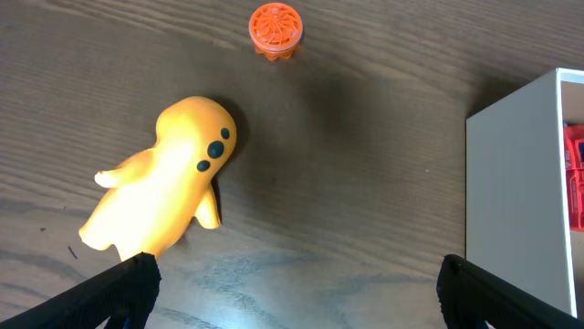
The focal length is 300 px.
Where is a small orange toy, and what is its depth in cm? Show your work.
Location: (275, 21)
Endpoints: (249, 31), (302, 31)
Apparent span = 302 − 249 = 53 px
Physical span ≈ 5.0 cm
Depth = focal length × physical span ÷ apparent span = 300 × 5.0 ÷ 53 = 28.3 cm
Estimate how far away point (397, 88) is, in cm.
30.3
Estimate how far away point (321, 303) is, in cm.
25.6
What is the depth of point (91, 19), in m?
0.299
